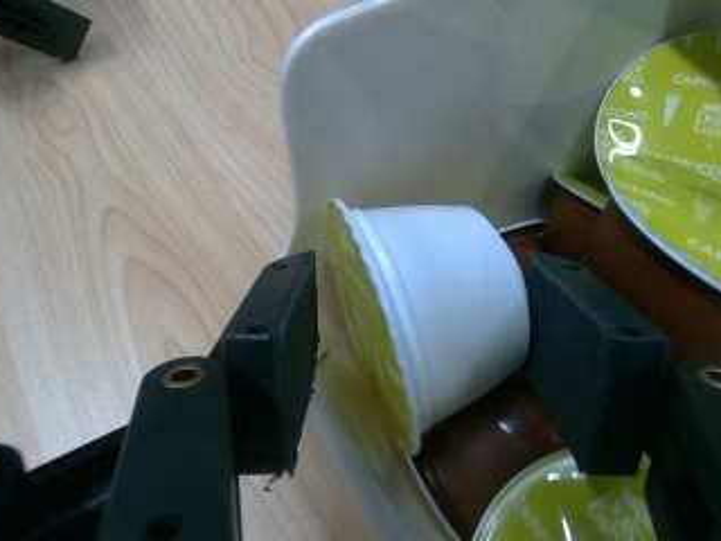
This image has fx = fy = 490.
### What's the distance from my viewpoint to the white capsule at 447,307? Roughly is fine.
81 mm

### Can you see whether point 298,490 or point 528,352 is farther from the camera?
point 298,490

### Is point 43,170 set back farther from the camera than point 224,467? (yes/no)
yes

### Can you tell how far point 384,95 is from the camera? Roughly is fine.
97 mm

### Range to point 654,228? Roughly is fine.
87 mm

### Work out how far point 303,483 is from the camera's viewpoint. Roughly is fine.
147 mm

